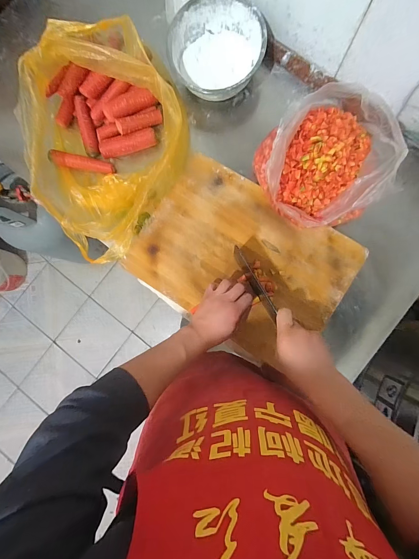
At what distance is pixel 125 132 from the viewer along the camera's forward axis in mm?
595

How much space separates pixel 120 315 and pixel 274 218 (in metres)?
1.075

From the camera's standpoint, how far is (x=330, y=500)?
247 mm

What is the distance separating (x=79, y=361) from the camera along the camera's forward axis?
1.392 meters

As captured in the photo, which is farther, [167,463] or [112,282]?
[112,282]

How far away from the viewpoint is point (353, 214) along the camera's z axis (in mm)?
543

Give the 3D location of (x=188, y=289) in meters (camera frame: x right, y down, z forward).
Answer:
(-0.044, 0.022, 0.567)

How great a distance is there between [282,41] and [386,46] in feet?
0.706

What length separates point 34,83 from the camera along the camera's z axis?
1.685 feet

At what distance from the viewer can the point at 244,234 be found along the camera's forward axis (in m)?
0.575

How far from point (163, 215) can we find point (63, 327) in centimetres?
116.0

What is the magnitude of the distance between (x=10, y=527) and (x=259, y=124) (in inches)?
30.28

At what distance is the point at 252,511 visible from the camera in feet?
0.726

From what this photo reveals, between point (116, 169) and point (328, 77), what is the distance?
1.651 ft

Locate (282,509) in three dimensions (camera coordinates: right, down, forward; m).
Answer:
(0.060, 0.188, 0.217)

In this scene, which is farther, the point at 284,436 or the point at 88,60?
the point at 88,60

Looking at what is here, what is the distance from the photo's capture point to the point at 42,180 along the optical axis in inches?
24.22

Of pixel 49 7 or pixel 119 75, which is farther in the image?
pixel 49 7

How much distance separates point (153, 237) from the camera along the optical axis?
58.2 centimetres

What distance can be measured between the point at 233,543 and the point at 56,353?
1.492m

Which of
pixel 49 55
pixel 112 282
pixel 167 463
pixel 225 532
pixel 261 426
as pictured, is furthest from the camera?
pixel 112 282

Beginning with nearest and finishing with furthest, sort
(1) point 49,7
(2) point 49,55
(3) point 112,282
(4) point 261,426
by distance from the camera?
(4) point 261,426
(2) point 49,55
(1) point 49,7
(3) point 112,282

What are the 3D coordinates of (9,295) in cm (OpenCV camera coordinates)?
(-107.7, 8.7, 143.0)
